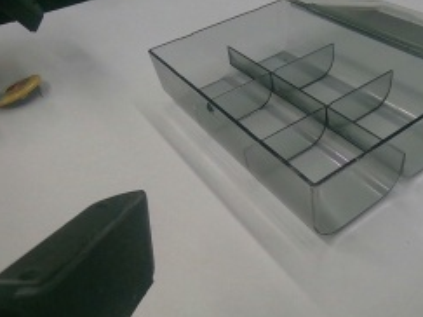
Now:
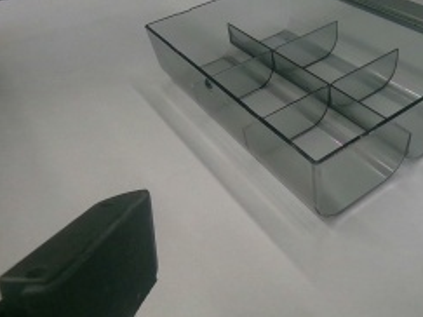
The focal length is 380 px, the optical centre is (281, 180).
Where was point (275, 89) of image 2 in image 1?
[275, 110]
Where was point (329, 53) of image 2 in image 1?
[326, 73]
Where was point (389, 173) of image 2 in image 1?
[385, 191]
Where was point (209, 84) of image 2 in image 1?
[211, 107]
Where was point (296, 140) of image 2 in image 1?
[295, 160]
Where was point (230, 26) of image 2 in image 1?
[230, 49]
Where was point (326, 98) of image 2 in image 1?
[323, 118]
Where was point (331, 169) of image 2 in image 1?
[329, 190]
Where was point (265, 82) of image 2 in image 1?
[264, 103]
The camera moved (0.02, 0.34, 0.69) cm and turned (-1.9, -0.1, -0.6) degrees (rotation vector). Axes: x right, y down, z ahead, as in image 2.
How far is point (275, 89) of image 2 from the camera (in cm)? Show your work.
Match in image 1: (275, 110)
Lens distortion: small
Corrected for the turn = (275, 110) rotated by (1.9, 0.1, 0.6) degrees = (276, 97)
Disparity in y = 97 − 89 = 8 px, too small to triangulate
Depth by eye ≈ 26.6 cm
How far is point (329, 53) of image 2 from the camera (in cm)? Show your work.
Match in image 1: (326, 73)
Lens distortion: small
Corrected for the turn = (326, 73) rotated by (1.9, 0.1, 0.6) degrees = (328, 60)
Disparity in y = 60 − 53 = 7 px, too small to triangulate
Depth by eye ≈ 29.1 cm
